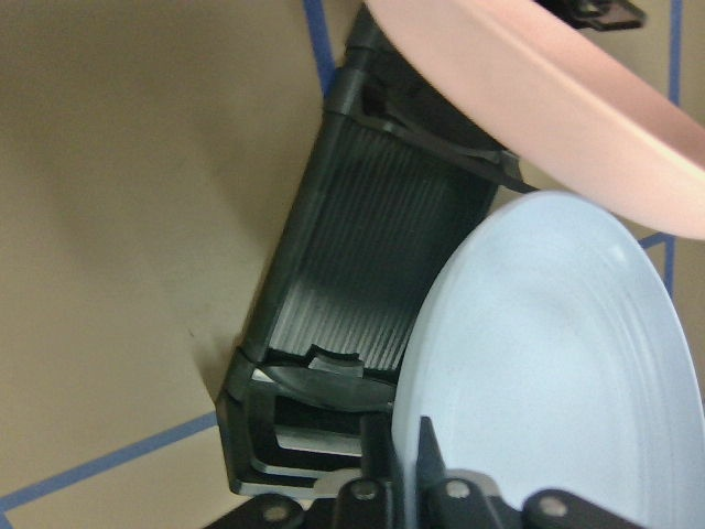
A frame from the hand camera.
- If you measured from the camera, would the spot at pixel <149, 466> or the spot at pixel <192, 47> be closer? Answer in a sentence.
- Comparing the spot at pixel <149, 466> with the spot at pixel <192, 47>, the nearer to the camera is the spot at pixel <192, 47>.
- What distance separates the spot at pixel <320, 392> from the camera (centimetres)? Answer in a sentence.
- The z-distance from the camera to the spot at pixel <320, 392> is 32 cm.
- In this photo, does the spot at pixel <219, 495> lie less than 18 cm from the point the shot was taken from? (Y/N)
- N.
- Estimate depth: the spot at pixel <362, 254>. Give it in centimetres. Answer in a sentence.
- The photo places the spot at pixel <362, 254> at a depth of 31 cm.
